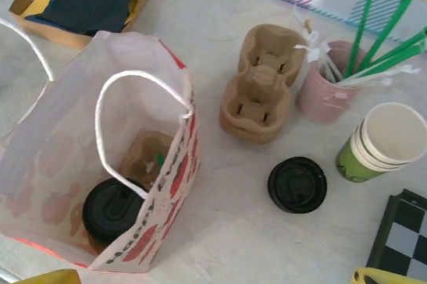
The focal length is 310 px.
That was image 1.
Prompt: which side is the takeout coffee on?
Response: left

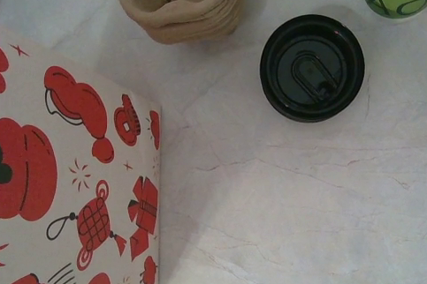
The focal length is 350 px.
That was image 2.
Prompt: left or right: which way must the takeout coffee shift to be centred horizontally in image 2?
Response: left

